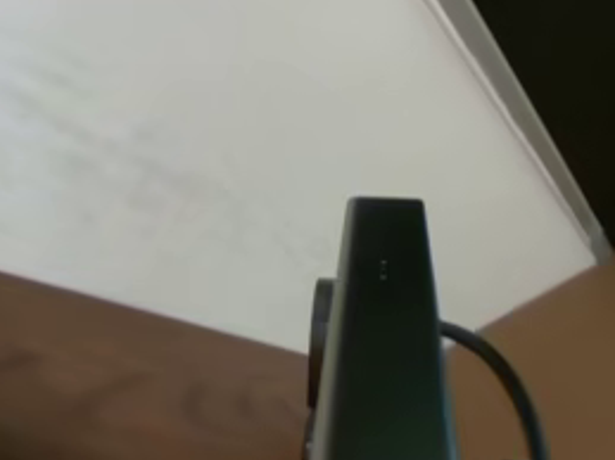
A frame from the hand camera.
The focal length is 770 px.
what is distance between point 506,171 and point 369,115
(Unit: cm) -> 23 centimeters
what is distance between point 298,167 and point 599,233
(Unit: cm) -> 60 centimeters
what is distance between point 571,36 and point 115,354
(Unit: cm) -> 47 centimeters
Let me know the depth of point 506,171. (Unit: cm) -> 74 centimeters
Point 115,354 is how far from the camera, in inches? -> 25 inches
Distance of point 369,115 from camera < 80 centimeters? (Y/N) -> Y
